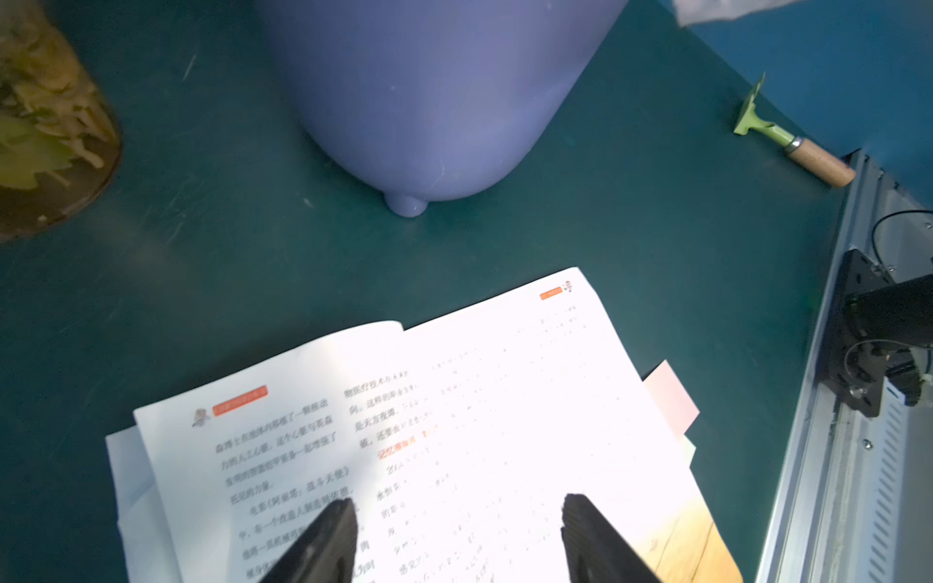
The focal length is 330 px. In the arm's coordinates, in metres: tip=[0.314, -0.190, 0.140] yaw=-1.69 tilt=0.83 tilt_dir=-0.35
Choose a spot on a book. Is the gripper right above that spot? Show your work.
Book: at (452, 421)
Spot straight below the gripper: (420, 455)
Gap right in the image ≈ 0.022 m
Gap up in the image ≈ 0.017 m
Image right, in the arm's axes = (cos(yaw), sin(yaw)) = (cos(-1.69), sin(-1.69)) = (-0.119, -0.993)
Image up, in the arm's axes = (-sin(yaw), cos(yaw)) = (0.993, -0.119)
Move = gap right × image right + gap up × image up = 0.022 × (-0.119, -0.993) + 0.017 × (0.993, -0.119) = (0.014, -0.024) m
Goal = tip + move = (0.314, -0.190) + (0.014, -0.024) = (0.328, -0.214) m
Length of the move = √(0.014² + (-0.024)²) = 0.028 m
Lined up (within 0.02 m)? 0.028 ≥ 0.02, so no
